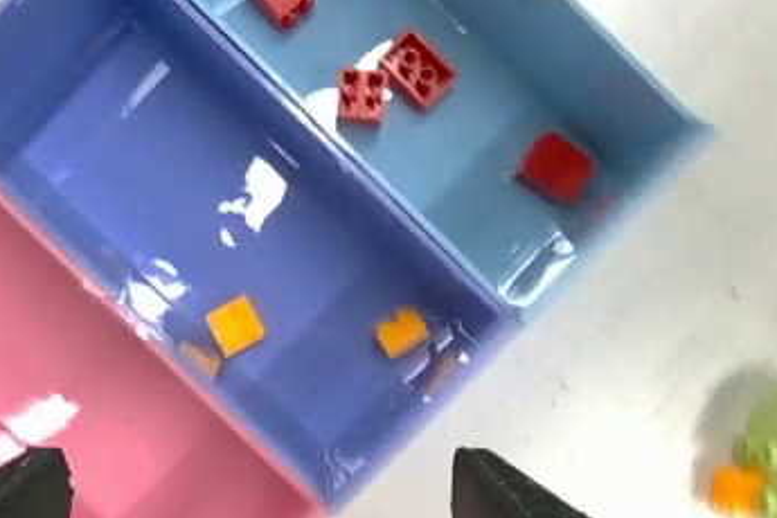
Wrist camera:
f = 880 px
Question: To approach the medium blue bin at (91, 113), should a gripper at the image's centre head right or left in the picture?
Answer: left

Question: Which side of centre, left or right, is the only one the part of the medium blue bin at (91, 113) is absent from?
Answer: right

